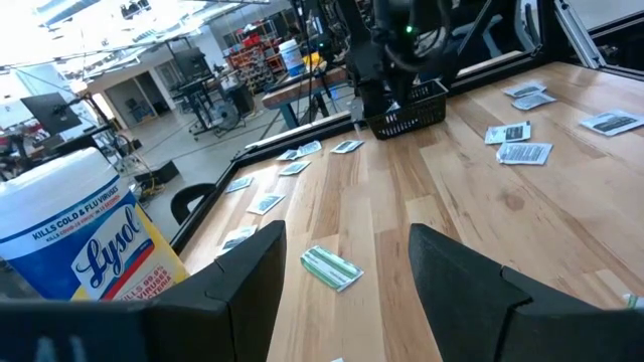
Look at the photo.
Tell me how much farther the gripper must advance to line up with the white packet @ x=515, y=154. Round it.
33cm

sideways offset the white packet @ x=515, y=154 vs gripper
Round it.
right: 25cm

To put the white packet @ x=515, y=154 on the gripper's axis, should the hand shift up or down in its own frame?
down

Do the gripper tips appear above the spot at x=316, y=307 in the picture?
yes

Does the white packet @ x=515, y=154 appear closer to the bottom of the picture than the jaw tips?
no

